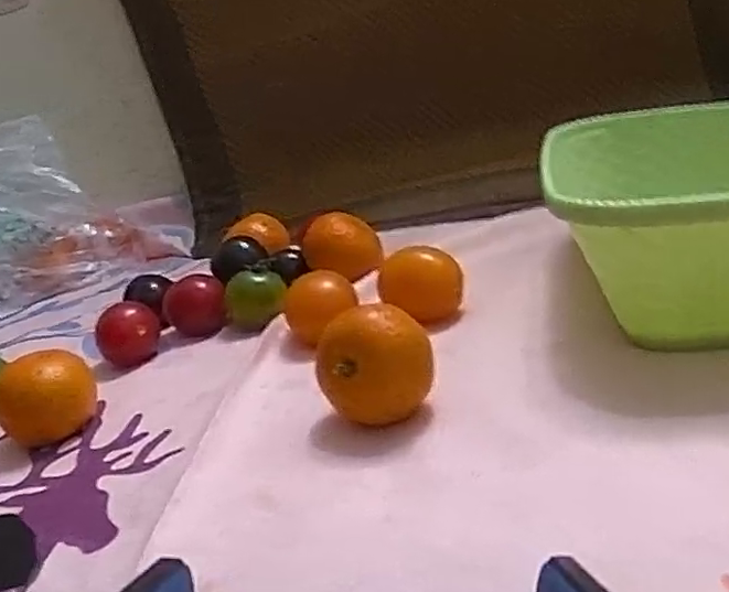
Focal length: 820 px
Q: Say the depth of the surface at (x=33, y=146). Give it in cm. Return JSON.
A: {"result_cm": 56.0}
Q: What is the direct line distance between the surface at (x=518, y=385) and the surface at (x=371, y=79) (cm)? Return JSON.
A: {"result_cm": 30.6}
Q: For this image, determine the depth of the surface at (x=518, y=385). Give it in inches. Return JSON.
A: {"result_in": 10.0}
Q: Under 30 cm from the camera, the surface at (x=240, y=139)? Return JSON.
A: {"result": false}
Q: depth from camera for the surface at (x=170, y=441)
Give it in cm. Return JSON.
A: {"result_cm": 27.3}
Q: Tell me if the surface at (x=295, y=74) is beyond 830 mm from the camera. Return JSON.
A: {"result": false}
